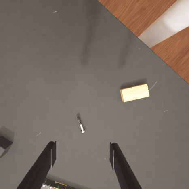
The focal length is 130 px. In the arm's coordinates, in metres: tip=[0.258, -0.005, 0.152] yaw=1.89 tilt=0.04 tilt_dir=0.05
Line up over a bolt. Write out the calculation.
Bolt: pixel (80, 125)
Going straight down, the gripper lands at: (85, 119)
Offset right in the image: about -0.009 m
Offset up in the image: about -0.012 m
Image right, in the arm's axes = (cos(yaw), sin(yaw)) = (cos(1.89), sin(1.89)) = (-0.314, 0.949)
Image up, in the arm's axes = (-sin(yaw), cos(yaw)) = (-0.949, -0.314)
Move = offset right * image right + offset up * image up = -0.009 * (-0.314, 0.949) + (-0.012) * (-0.949, -0.314) = (0.014, -0.005) m
Target = tip + move = (0.258, -0.005) + (0.014, -0.005) = (0.272, -0.010) m
Distance to move = sqrt(0.014^2 + (-0.005)^2) = 0.015 m
Lined up before moving (within 0.02 m)? 0.015 < 0.02, so yes
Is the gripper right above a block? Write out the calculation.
Block: pixel (134, 92)
Going straight down, the gripper lands at: (85, 119)
Offset right in the image: about 0.094 m
Offset up in the image: about 0.058 m
Image right, in the arm's axes = (cos(yaw), sin(yaw)) = (cos(1.89), sin(1.89)) = (-0.314, 0.949)
Image up, in the arm's axes = (-sin(yaw), cos(yaw)) = (-0.949, -0.314)
Move = offset right * image right + offset up * image up = 0.094 * (-0.314, 0.949) + 0.058 * (-0.949, -0.314) = (-0.085, 0.071) m
Target = tip + move = (0.258, -0.005) + (-0.085, 0.071) = (0.173, 0.066) m
Distance to move = sqrt((-0.085)^2 + 0.071^2) = 0.111 m
Lined up (within 0.02 m)? 0.111 >= 0.02, so no
